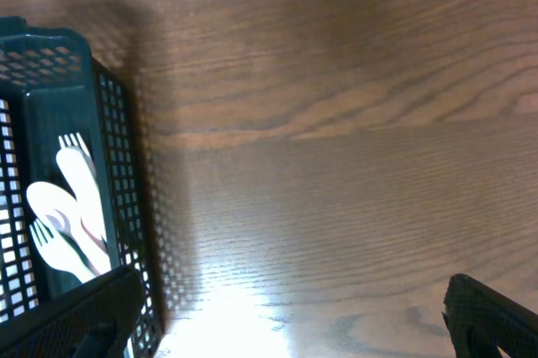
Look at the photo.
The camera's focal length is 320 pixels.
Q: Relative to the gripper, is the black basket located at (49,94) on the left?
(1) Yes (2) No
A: (1) Yes
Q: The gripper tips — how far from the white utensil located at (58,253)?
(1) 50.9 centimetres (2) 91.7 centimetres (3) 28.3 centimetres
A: (3) 28.3 centimetres
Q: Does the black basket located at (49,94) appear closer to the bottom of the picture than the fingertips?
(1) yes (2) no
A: (2) no
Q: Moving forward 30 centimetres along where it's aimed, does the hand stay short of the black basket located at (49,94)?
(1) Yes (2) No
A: (2) No
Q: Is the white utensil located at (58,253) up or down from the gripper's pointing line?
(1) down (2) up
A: (1) down
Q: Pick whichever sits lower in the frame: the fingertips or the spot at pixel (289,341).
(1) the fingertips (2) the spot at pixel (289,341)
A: (2) the spot at pixel (289,341)
